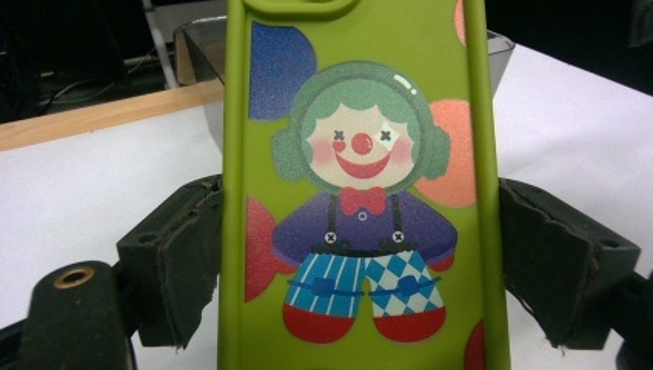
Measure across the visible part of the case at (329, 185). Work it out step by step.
Actual size ~ 6.8 cm
Edge pixels: (224, 185), (496, 185)
Apparent size = 496 - 224 = 272 px
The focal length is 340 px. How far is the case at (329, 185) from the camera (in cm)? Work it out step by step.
Distance from the camera = focal length * actual size / apparent size = 340 * 6.8 / 272 = 8.5 cm
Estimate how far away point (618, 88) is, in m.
0.434
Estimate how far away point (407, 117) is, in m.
0.087
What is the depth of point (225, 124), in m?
0.086
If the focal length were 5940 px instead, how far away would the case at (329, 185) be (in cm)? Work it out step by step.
Distance from the camera = focal length * actual size / apparent size = 5940 * 6.8 / 272 = 148.5 cm
